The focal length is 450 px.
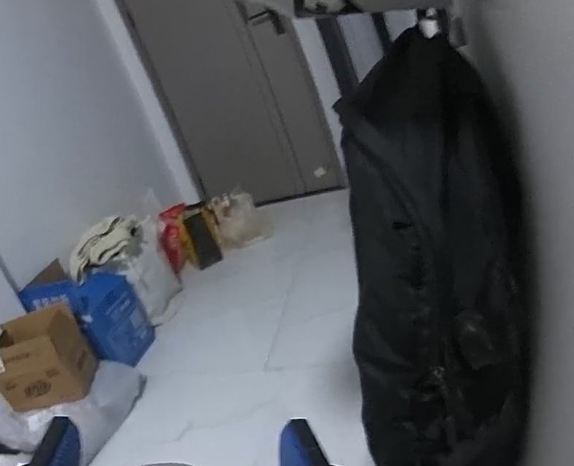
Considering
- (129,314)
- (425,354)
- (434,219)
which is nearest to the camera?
(434,219)

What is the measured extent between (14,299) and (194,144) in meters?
1.497

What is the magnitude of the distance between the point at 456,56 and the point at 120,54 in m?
2.348

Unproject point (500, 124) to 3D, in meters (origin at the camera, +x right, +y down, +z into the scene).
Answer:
(0.153, -0.081, 0.287)

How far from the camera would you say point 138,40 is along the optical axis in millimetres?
2250

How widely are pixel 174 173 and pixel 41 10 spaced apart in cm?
119.8

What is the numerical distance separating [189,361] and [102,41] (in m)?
1.748

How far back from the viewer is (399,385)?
0.343 metres

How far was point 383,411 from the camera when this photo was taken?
0.374 metres

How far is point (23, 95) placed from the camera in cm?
146.5

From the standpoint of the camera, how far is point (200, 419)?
3.492 feet

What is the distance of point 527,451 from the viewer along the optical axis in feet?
1.137

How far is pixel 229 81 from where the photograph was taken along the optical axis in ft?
7.570

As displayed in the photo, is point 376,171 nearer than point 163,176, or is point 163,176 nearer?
point 376,171

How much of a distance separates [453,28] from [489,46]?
3.1 cm

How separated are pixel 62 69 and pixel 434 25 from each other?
186.6 centimetres

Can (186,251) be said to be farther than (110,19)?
No

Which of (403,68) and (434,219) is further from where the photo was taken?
(403,68)

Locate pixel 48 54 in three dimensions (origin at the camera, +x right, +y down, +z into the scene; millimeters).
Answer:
(-976, -835, 1656)

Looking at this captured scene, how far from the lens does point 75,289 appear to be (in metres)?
1.216

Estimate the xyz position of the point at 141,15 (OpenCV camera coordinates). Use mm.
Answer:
(-722, -1242, 2196)

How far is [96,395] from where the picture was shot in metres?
1.077

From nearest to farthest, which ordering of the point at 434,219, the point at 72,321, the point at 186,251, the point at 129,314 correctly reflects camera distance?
the point at 434,219, the point at 72,321, the point at 129,314, the point at 186,251
